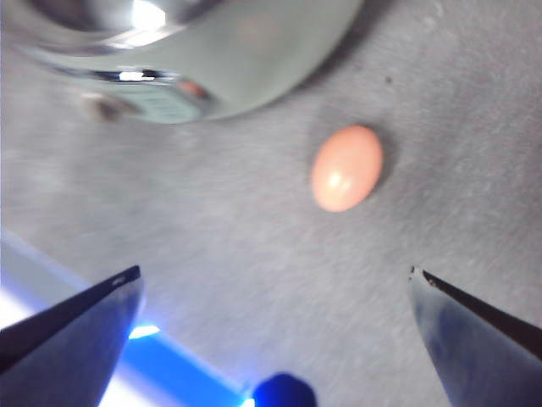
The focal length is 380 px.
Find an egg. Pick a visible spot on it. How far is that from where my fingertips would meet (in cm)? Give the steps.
Where the fingertips would meet: pixel (277, 276), depth ≈ 13.4 cm
Egg: pixel (347, 169), depth ≈ 24.7 cm
Forward = object depth - fingertip depth = 24.7 - 13.4 = 11.3 cm
Right of the fingertips ≈ 4.5 cm
Down from the fingertips ≈ -4.7 cm
Distance = √(forward² + right² + down²) = √(11.3² + 4.5² + (-4.7)²) = 13.0 cm
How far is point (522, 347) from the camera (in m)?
0.082
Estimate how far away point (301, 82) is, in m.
0.297
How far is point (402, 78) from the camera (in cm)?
27.5
